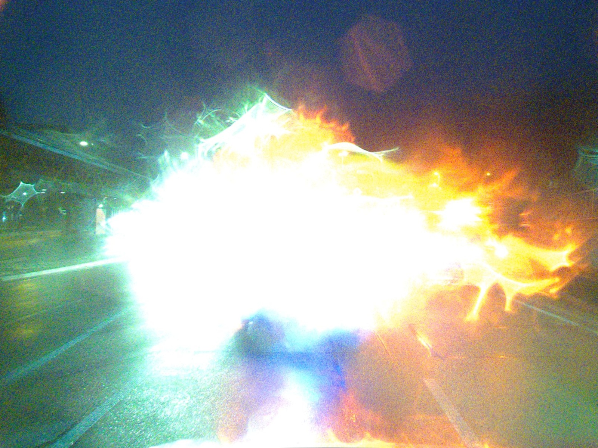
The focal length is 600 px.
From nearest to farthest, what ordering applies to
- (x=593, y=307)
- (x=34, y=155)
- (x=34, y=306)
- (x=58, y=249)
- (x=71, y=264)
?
(x=593, y=307)
(x=34, y=306)
(x=71, y=264)
(x=58, y=249)
(x=34, y=155)

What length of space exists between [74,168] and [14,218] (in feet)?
106

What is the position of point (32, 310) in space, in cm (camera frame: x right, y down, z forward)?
(-447, 139, 1039)

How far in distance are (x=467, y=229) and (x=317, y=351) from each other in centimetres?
541

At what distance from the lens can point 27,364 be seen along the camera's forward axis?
669 centimetres

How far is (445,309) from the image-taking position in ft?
38.0

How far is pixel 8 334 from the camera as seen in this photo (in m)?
8.31

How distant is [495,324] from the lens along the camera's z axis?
8.91 m

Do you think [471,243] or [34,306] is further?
[471,243]

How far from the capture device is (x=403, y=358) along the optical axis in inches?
271

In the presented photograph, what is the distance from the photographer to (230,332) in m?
7.61

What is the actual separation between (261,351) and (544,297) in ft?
23.3

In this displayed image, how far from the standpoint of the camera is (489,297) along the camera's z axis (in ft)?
38.4

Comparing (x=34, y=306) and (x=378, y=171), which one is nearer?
(x=34, y=306)

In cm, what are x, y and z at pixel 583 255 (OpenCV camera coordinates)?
(919, 99, 1911)

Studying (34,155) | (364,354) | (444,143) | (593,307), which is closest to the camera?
(364,354)

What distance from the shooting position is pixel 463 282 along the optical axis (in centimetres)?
1167

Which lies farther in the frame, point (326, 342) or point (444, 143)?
point (444, 143)

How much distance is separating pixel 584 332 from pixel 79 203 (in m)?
27.1

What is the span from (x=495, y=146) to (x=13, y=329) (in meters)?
36.3

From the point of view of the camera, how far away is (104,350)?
725 cm

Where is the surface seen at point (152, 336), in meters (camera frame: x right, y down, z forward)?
(-1.90, 1.40, 7.97)

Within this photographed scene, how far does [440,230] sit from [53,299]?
764 centimetres
